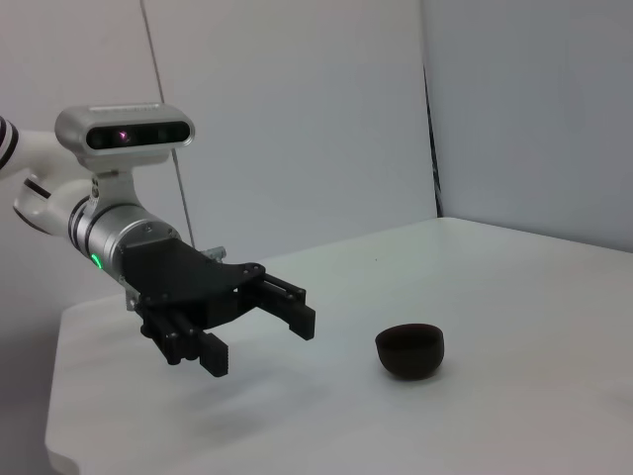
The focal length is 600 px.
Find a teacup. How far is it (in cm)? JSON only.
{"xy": [409, 350], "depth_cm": 44.5}
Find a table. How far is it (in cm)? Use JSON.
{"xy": [59, 396], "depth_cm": 52.6}
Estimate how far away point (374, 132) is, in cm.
92.9
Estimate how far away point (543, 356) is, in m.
0.466
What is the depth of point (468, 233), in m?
0.891
